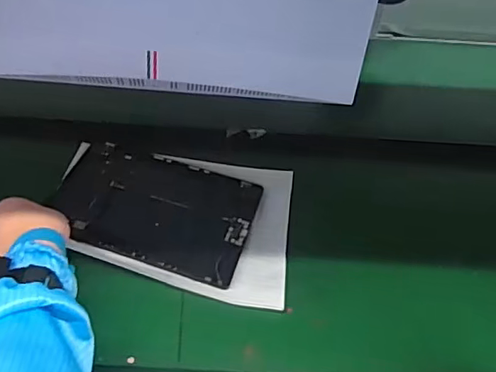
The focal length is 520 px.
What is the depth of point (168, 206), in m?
0.611
